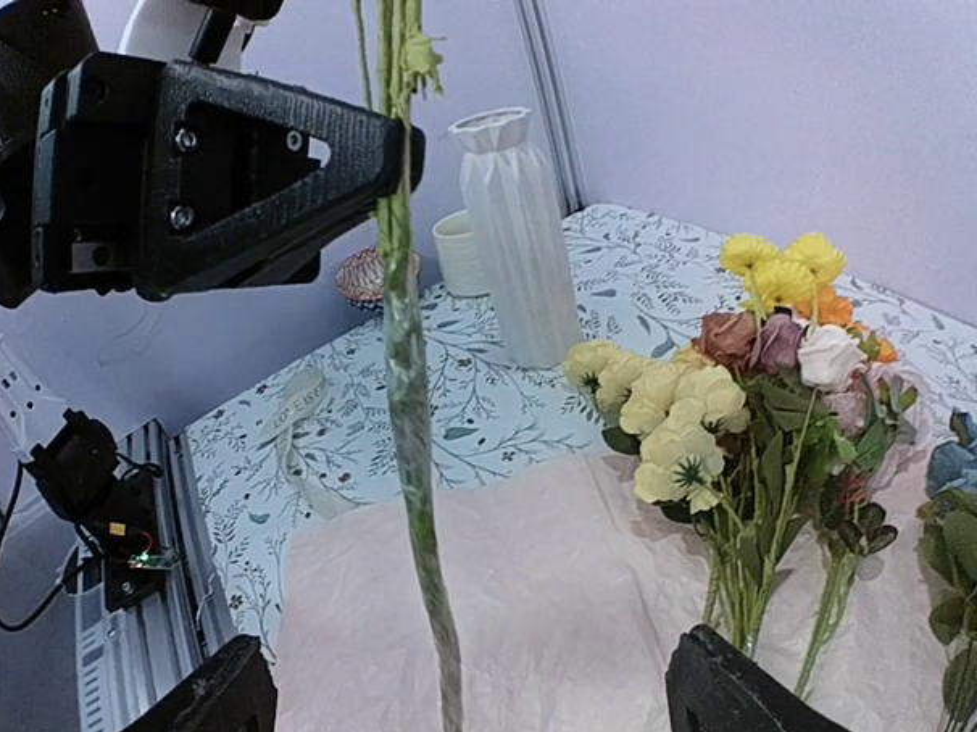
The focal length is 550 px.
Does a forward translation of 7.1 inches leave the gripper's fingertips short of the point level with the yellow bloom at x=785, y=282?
yep

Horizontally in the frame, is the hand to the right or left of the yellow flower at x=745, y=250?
left

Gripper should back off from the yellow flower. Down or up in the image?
down

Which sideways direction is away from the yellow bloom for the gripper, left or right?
left

